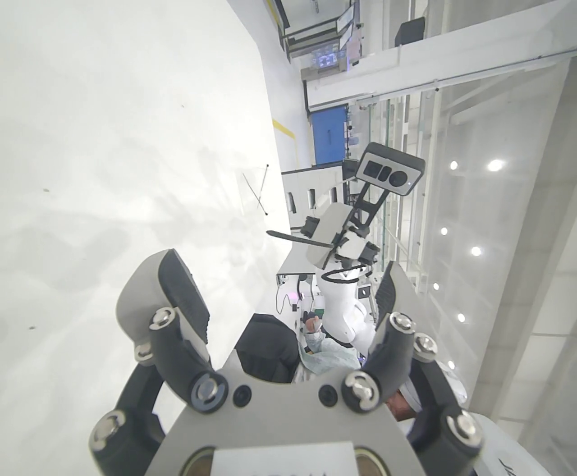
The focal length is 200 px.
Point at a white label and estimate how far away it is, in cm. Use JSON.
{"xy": [325, 458], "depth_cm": 4.9}
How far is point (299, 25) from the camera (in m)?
2.595
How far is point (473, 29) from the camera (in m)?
2.402
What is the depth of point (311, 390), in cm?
6.0
